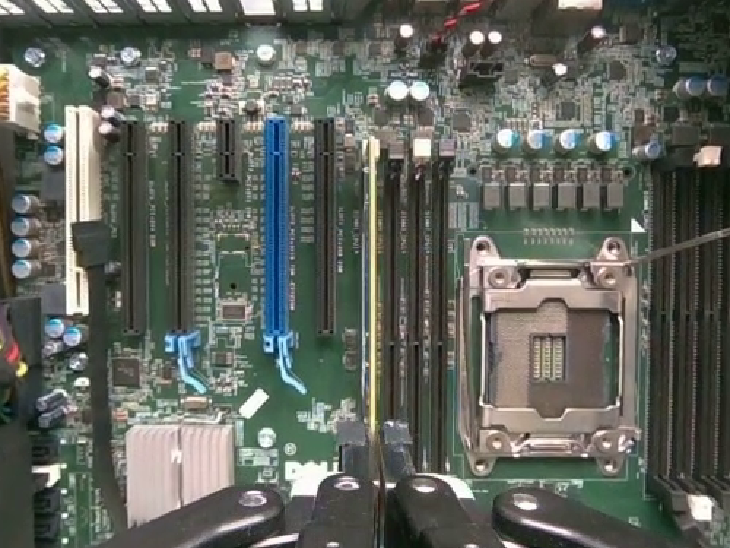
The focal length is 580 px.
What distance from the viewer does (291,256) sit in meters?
0.247

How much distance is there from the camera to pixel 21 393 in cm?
22.3

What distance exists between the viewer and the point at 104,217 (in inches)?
9.53

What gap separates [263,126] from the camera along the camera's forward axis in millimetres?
244

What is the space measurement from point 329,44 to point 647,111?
0.140 metres

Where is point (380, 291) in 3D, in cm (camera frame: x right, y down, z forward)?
(0.6, 0.7, 24.9)

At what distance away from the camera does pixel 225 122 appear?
232 mm

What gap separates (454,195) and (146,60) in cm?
14.6

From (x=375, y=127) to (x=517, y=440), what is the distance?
14.8 cm

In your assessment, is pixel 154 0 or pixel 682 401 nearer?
pixel 154 0

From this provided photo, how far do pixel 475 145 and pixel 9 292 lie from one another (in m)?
0.211

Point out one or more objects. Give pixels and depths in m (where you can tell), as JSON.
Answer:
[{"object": "empty processor socket", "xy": [551, 357], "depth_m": 0.254}, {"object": "ram", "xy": [371, 285]}]

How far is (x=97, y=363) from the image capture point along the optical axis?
0.237m

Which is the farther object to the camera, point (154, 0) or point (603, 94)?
point (603, 94)

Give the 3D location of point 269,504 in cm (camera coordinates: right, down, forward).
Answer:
(-1.7, 4.0, 9.9)

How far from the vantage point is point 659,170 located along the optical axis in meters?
0.251

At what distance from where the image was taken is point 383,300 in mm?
249
